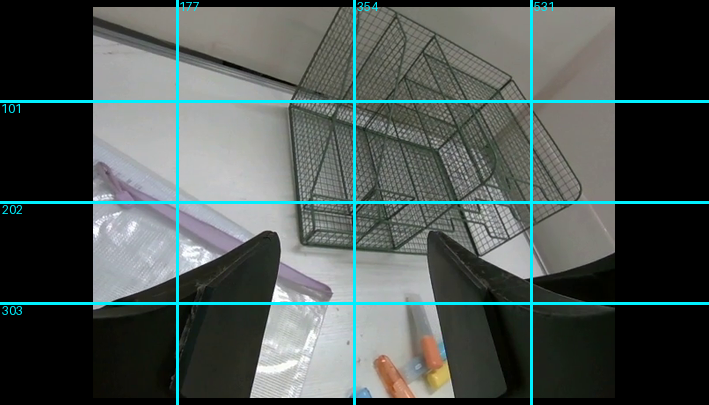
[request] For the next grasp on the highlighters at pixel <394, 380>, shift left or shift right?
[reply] right
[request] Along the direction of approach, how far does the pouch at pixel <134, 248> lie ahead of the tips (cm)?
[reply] 12.0 centimetres
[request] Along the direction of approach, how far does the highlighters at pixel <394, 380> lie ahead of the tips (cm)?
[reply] 1.9 centimetres
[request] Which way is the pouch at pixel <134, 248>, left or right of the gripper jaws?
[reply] left
